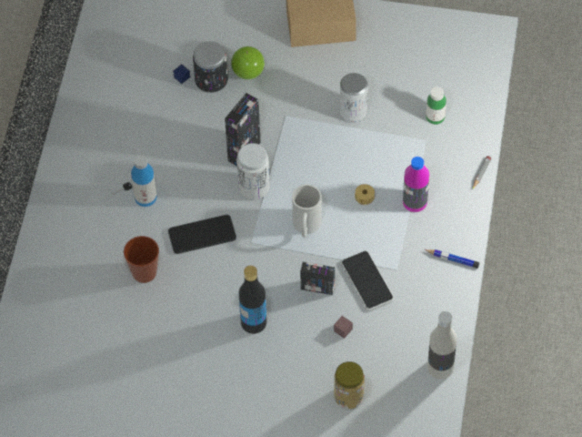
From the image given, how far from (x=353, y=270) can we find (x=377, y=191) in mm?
230

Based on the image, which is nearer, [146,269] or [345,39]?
[146,269]

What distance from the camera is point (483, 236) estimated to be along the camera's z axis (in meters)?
4.914

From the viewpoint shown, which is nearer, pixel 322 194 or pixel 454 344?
pixel 454 344

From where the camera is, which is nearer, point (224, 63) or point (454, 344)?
point (454, 344)

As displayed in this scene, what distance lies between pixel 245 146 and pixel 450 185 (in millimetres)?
504

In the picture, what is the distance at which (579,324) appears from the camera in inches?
215.86

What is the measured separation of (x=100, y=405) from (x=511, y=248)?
4.605 ft

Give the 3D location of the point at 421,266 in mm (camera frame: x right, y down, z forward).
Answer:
(302, 111, 4874)

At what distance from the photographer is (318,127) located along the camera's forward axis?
5083 mm

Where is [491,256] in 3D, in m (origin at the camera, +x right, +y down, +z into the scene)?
(0.534, 0.100, 5.596)

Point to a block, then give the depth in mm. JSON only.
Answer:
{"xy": [181, 74], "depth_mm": 5138}

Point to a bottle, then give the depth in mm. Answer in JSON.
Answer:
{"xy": [252, 302], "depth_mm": 4667}

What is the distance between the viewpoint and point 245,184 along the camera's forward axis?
4.923 meters

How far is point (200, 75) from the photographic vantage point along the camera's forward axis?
5.086m

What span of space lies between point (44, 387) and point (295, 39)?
109.8 centimetres

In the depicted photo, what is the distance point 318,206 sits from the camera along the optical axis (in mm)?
4846

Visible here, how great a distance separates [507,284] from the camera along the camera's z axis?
555.0 cm

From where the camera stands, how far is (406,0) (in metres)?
6.053
